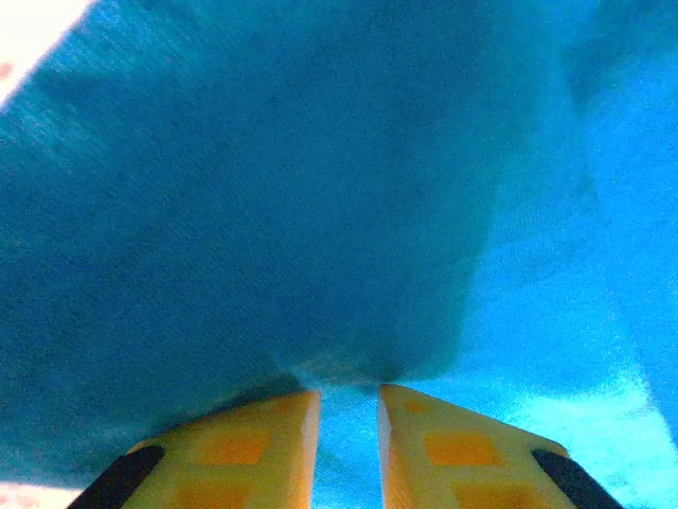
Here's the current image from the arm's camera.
What's the left/right, up/down, in/out move that gets the jaws onto the blue cloth at [265, 198] in centimetres? Roughly is fine. Digits only. Positive means right and up and forward.
[-1, +5, -1]

